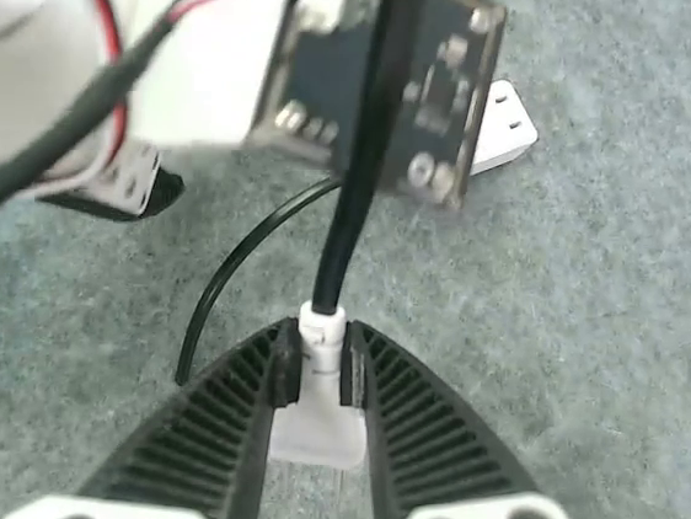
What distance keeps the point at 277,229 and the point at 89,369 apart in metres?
0.084

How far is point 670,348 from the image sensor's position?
247 mm

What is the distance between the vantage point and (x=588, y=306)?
24.1 centimetres

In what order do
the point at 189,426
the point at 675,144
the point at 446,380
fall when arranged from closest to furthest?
the point at 189,426
the point at 446,380
the point at 675,144

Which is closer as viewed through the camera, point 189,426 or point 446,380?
point 189,426

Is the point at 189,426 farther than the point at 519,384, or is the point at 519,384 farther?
the point at 519,384

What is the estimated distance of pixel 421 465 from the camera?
0.088 metres

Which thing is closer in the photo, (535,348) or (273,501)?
(273,501)

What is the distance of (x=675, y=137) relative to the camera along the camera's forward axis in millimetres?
262

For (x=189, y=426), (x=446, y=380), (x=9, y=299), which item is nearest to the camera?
(x=189, y=426)

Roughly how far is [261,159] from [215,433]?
5.85 inches

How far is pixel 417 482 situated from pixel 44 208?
178 millimetres

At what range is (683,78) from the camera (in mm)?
268

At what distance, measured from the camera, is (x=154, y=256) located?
0.689ft

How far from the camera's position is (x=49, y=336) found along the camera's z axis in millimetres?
199

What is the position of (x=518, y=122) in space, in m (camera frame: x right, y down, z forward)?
(0.070, -0.056, 0.226)

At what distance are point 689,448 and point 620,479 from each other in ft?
0.119

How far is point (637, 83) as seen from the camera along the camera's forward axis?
0.263m

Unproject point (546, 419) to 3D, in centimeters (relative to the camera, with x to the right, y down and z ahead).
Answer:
(8.2, 6.5, 23.0)

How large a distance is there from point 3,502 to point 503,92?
236 mm

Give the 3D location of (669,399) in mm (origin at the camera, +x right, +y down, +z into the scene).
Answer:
(139, 60, 243)

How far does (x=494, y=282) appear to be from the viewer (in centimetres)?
23.4

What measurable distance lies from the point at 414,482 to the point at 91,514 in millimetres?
44
